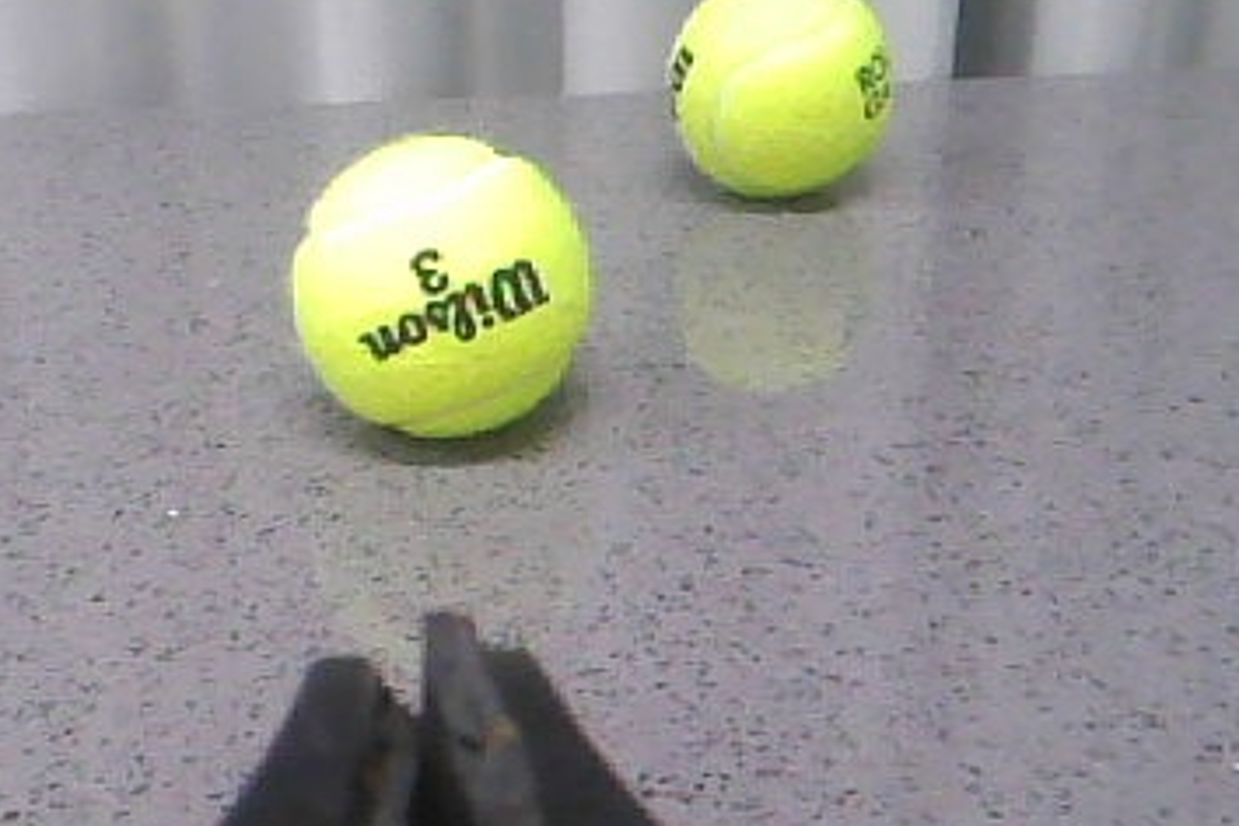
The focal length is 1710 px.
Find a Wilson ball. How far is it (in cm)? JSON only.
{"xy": [446, 281], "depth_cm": 37.8}
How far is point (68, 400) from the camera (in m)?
0.450
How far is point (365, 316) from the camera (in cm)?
38.1
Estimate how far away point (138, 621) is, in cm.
34.6
